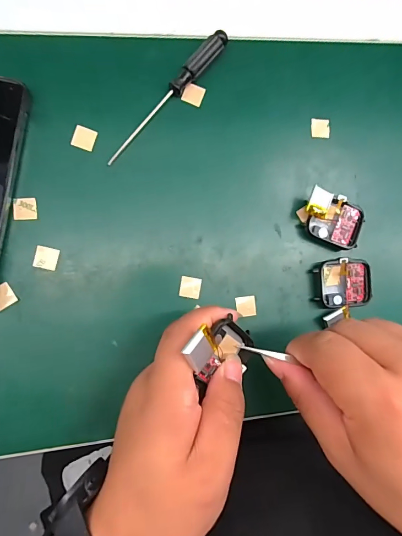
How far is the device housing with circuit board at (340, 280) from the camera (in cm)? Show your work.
Edges: (309, 272), (370, 272)
Physical span parallel to the image plane ≈ 4.8 cm
Span in pixels = 370 - 309 = 61 px
Focal length ≈ 360 px
Depth = focal length · physical span / span in pixels = 360 · 4.8 / 61 = 28.3 cm
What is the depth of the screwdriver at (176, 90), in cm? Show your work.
Edges: (223, 31), (110, 165)
Physical span parallel to the image plane ≈ 13.2 cm
Span in pixels = √((223 - 110)² + (165 - 31)²) = 175 px
Depth = focal length · physical span / span in pixels = 360 · 13.2 / 175 = 27.2 cm
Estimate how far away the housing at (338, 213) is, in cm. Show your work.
Edges: (305, 206), (361, 228)
Physical span parallel to the image plane ≈ 4.7 cm
Span in pixels = √((361 - 305)² + (228 - 206)²) = 60 px
Depth = focal length · physical span / span in pixels = 360 · 4.7 / 60 = 28.2 cm
